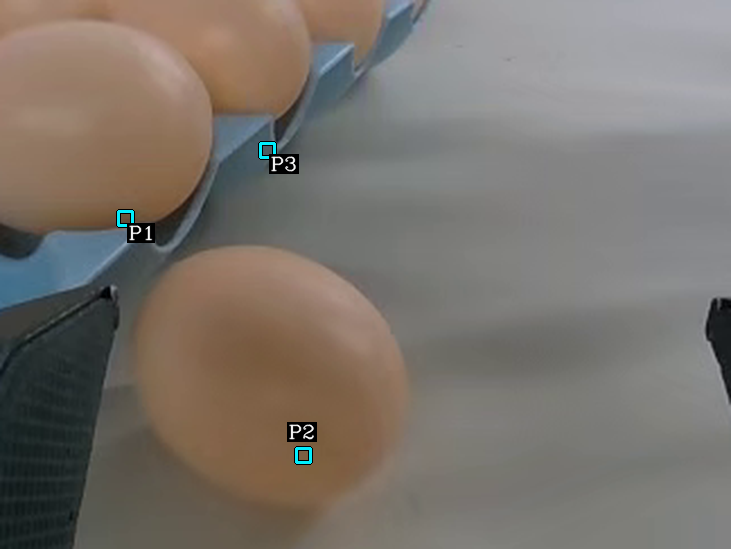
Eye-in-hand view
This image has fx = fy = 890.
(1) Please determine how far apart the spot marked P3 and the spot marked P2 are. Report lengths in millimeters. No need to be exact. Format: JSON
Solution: {"estimate_mm": 86}
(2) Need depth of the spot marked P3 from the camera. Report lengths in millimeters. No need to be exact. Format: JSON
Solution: {"estimate_mm": 205}
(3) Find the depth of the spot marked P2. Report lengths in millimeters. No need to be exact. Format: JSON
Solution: {"estimate_mm": 141}
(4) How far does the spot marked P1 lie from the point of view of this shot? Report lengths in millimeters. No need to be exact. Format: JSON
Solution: {"estimate_mm": 161}
